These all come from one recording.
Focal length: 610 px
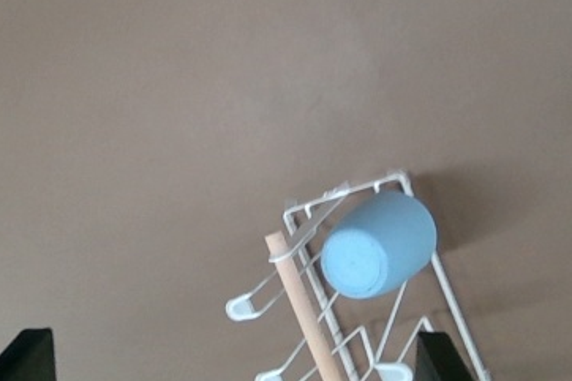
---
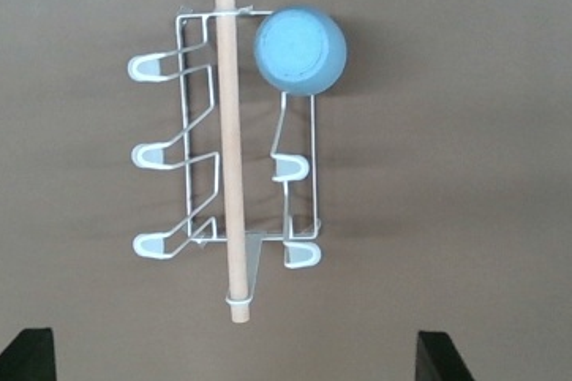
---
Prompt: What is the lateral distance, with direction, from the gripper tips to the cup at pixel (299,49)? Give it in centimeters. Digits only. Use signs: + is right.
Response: 2.9

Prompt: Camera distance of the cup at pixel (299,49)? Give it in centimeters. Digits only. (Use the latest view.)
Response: 44.6

